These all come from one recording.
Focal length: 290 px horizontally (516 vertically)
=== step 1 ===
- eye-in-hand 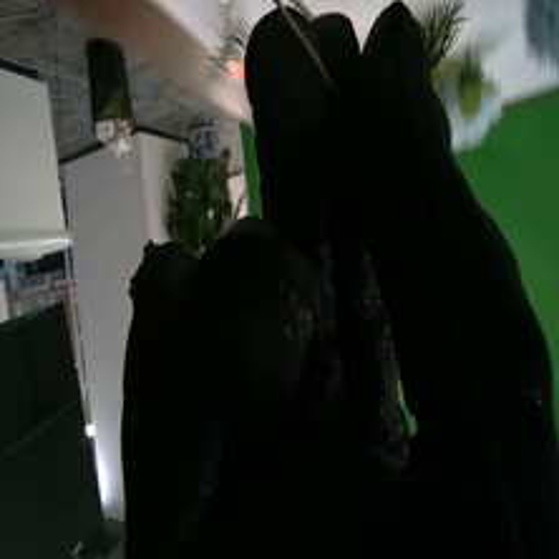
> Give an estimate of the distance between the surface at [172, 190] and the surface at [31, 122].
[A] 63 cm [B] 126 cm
B
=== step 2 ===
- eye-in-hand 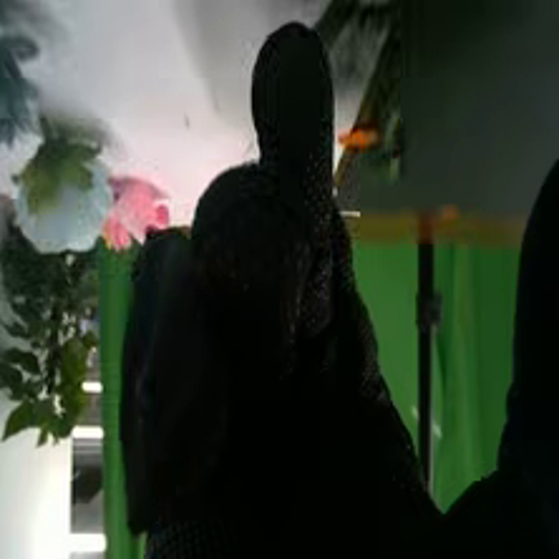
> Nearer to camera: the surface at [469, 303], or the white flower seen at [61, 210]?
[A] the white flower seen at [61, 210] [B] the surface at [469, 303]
A
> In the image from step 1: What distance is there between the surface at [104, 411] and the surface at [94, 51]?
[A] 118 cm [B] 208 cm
B
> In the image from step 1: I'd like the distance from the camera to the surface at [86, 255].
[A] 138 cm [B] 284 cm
B
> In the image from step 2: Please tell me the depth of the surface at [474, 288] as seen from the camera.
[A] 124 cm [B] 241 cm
A
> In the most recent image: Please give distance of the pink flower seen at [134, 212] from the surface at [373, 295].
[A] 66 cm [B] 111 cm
B
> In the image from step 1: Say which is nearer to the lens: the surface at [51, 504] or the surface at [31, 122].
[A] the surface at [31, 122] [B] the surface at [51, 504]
B
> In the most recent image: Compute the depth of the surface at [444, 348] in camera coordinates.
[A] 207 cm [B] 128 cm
B
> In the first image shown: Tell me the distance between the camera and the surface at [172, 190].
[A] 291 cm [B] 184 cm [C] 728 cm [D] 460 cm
A
